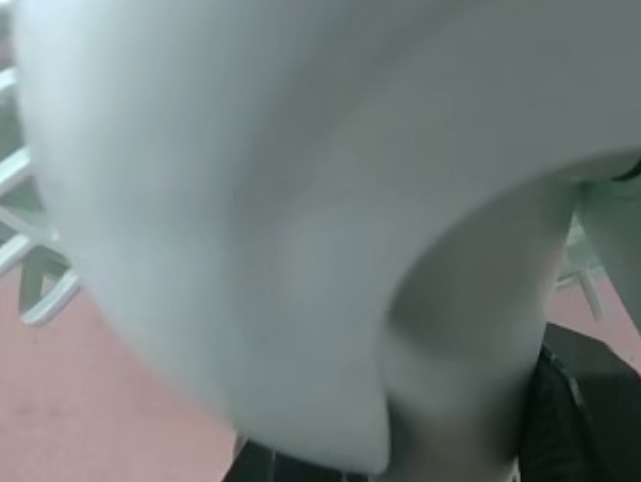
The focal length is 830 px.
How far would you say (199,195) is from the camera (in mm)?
54

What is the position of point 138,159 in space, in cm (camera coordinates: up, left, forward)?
(0.5, 1.1, 5.3)

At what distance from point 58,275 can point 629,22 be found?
0.06 m

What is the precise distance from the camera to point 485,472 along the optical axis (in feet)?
0.27

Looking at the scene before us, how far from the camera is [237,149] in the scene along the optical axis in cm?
5.2

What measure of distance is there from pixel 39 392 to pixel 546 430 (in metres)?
0.19

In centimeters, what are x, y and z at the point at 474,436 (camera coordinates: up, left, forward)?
(-1.8, -1.5, 7.7)

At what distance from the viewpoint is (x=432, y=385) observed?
0.232 ft

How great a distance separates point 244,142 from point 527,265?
0.03 metres

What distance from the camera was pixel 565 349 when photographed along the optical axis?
0.254ft

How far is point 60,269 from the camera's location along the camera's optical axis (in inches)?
3.11

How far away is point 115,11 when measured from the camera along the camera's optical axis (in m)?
0.05

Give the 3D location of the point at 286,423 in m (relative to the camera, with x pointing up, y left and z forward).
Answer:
(-0.014, 0.002, 0.062)

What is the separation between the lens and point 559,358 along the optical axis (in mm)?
76

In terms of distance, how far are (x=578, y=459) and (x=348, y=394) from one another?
0.02 meters

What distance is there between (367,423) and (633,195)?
0.03 m

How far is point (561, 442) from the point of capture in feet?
0.23
